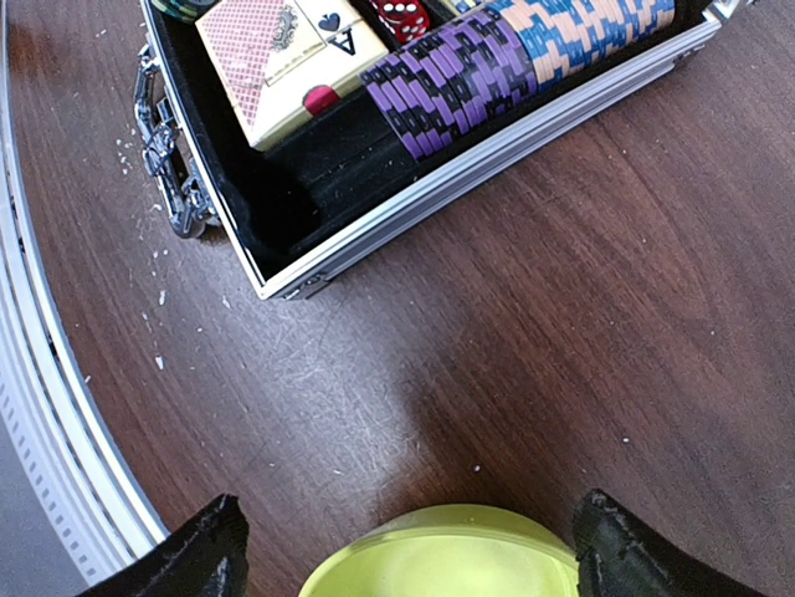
[request] How far is it, along the gripper's heading, from the fingertips to the yellow-green bowl at pixel (442, 550)? In centimeters, please.
[reply] 3.4 centimetres
[request] Find the gripper displacement, left-right and up-down in the camera view, that aligns it with the yellow-green bowl at pixel (442, 550). In centimeters, please.
[reply] right 1.4 centimetres, down 6.9 centimetres
